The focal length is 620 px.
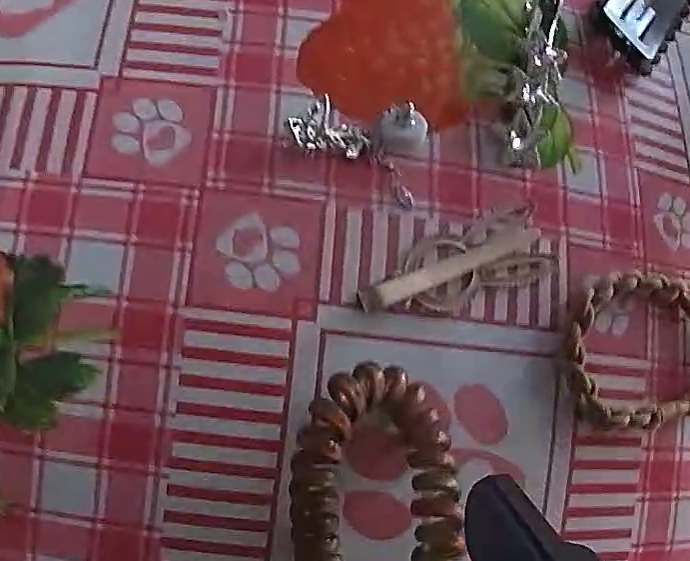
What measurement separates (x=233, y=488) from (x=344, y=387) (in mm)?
35

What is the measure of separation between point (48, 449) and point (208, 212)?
2.67 inches

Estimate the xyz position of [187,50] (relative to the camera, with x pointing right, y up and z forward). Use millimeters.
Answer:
(-40, 61, 152)

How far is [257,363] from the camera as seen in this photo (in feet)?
0.46

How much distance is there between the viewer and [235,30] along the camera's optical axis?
156 mm

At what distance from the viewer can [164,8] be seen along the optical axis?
15.3cm

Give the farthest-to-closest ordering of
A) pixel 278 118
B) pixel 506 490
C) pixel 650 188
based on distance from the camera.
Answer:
1. pixel 650 188
2. pixel 278 118
3. pixel 506 490

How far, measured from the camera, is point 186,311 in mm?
138

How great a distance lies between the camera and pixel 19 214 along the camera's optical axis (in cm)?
13.3

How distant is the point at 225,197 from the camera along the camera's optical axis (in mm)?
145

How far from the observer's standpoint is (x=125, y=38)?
14.9 cm

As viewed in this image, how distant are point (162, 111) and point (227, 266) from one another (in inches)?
1.72

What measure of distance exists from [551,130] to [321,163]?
0.233 ft

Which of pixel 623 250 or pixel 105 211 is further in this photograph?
pixel 623 250

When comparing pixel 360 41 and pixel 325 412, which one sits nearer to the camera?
pixel 325 412

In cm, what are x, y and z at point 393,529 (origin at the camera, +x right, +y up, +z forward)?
(1.4, -5.9, 14.0)

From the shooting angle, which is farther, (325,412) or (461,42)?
(461,42)

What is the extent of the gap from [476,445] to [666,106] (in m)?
0.13

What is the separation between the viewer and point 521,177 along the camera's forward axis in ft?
0.54

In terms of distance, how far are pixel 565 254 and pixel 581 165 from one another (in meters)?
0.03

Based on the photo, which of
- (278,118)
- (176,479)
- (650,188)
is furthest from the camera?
(650,188)

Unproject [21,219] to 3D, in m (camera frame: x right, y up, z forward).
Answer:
(-0.077, 0.015, 0.133)

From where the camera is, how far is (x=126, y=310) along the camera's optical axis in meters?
0.14
